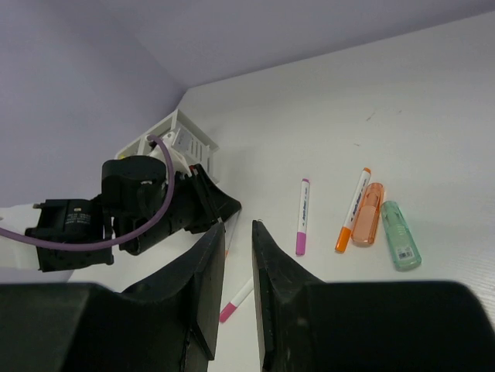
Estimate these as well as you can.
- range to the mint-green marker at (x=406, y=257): 12.5 inches
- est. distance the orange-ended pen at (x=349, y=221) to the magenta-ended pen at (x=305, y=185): 4.1 inches
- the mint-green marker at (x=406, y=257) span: 3.2 inches
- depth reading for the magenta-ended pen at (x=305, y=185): 18.5 inches
